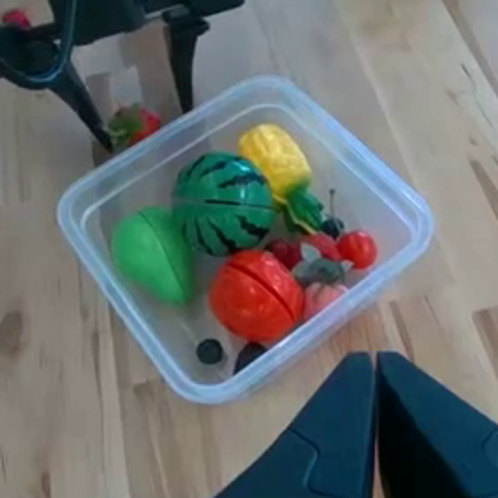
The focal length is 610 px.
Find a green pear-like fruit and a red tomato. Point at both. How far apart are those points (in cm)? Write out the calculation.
Green pear-like fruit: at (150, 250), depth: about 37.0 cm
Red tomato: at (258, 299), depth: about 34.6 cm
Gap across the image: about 7.3 cm
Depth gap = 37.0 - 34.6 = 2.4 cm
Straight-line distance = sqrt(gap across the image^2 + depth gap^2) = sqrt(7.3^2 + 2.4^2) = 7.7 cm
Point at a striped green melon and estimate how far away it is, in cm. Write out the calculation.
Position in the image: (224, 213)
Edges: (207, 153), (235, 250)
Size in pixels = sqrt((235 - 207)^2 + (250 - 153)^2) = 101 px
Real size: about 6.3 cm
Depth = focal length * real size / size in pixels = 610 * 6.3 / 101 = 38.0 cm
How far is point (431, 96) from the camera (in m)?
0.47
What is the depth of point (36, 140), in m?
0.46
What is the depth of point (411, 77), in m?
0.48
